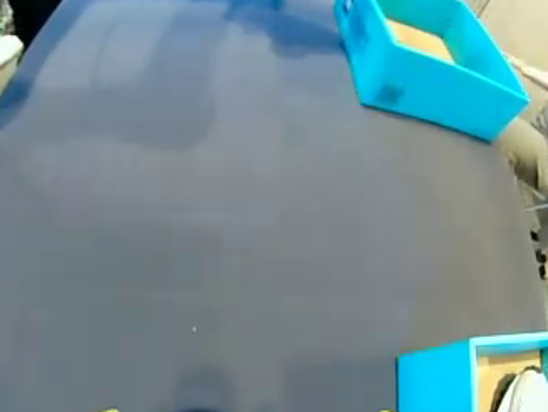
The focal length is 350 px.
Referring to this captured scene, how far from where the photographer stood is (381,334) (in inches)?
15.58

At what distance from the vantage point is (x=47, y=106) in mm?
485

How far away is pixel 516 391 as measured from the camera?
33.9 cm

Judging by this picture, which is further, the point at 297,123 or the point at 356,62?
the point at 356,62

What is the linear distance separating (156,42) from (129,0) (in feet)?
0.716

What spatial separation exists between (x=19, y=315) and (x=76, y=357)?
0.314ft

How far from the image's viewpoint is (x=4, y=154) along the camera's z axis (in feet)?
1.410

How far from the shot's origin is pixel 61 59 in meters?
0.546

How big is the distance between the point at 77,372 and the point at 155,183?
0.829 ft

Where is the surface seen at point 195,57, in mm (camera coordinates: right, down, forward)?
(-130, -268, 576)

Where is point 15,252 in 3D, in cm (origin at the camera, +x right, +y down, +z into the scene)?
(-32.9, 4.0, 36.4)

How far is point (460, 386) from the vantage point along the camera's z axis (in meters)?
0.262

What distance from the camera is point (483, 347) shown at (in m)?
0.293

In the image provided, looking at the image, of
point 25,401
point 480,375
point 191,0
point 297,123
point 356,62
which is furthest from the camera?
point 191,0

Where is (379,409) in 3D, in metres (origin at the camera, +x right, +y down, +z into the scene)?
(0.130, 0.231, 0.350)

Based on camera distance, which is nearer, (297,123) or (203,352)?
(203,352)

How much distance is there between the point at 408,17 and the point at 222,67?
0.526 meters

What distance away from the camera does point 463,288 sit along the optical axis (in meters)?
0.450

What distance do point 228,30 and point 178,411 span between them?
64.6 cm

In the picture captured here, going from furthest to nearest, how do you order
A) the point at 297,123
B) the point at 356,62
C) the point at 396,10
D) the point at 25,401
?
the point at 396,10, the point at 356,62, the point at 297,123, the point at 25,401

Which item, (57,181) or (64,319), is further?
(57,181)

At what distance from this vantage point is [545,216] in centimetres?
142.5

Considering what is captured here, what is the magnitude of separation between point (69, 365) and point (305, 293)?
28.8 centimetres
